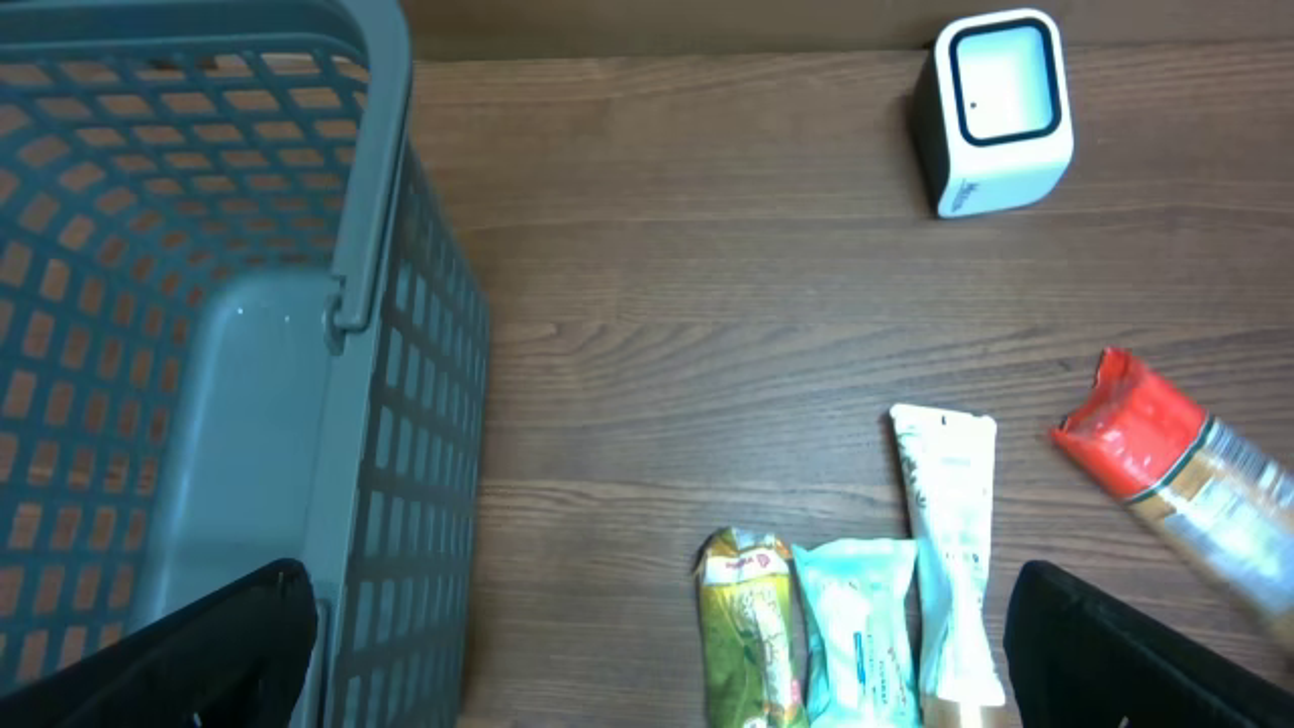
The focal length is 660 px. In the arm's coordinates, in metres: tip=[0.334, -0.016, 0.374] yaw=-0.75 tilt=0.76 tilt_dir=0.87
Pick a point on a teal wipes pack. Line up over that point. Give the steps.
Teal wipes pack: at (856, 573)
Spot straight below the gripper: (674, 576)
Offset right in the image ≈ 0.119 m
Offset up in the image ≈ 0.003 m
Image right, in the arm's axes = (cos(yaw), sin(yaw)) = (cos(-0.75), sin(-0.75)) = (0.732, -0.682)
Image up, in the arm's axes = (-sin(yaw), cos(yaw)) = (0.682, 0.732)
Move = offset right · image right + offset up · image up = 0.119 · (0.732, -0.682) + 0.003 · (0.682, 0.732) = (0.089, -0.079) m
Target = tip + move = (0.334, -0.016) + (0.089, -0.079) = (0.423, -0.095) m
Length of the move = √(0.089² + (-0.079)²) = 0.119 m
Already lined up (within 0.02 m)? 0.119 ≥ 0.02, so no
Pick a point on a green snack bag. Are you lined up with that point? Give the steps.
Green snack bag: at (743, 569)
Spot straight below the gripper: (674, 576)
Offset right in the image ≈ 0.044 m
Offset up in the image ≈ 0.006 m
Image right, in the arm's axes = (cos(yaw), sin(yaw)) = (cos(-0.75), sin(-0.75)) = (0.732, -0.682)
Image up, in the arm's axes = (-sin(yaw), cos(yaw)) = (0.682, 0.732)
Move = offset right · image right + offset up · image up = 0.044 · (0.732, -0.682) + 0.006 · (0.682, 0.732) = (0.036, -0.026) m
Target = tip + move = (0.334, -0.016) + (0.036, -0.026) = (0.370, -0.042) m
Length of the move = √(0.036² + (-0.026)²) = 0.044 m
Lined up (within 0.02 m)? 0.044 ≥ 0.02, so no
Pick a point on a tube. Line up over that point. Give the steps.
Tube: at (945, 437)
Spot straight below the gripper: (674, 576)
Offset right in the image ≈ 0.188 m
Offset up in the image ≈ 0.093 m
Image right, in the arm's axes = (cos(yaw), sin(yaw)) = (cos(-0.75), sin(-0.75)) = (0.732, -0.682)
Image up, in the arm's axes = (-sin(yaw), cos(yaw)) = (0.682, 0.732)
Move = offset right · image right + offset up · image up = 0.188 · (0.732, -0.682) + 0.093 · (0.682, 0.732) = (0.201, -0.060) m
Target = tip + move = (0.334, -0.016) + (0.201, -0.060) = (0.535, -0.076) m
Length of the move = √(0.201² + (-0.060)²) = 0.210 m
Already lined up (within 0.02 m)? 0.210 ≥ 0.02, so no
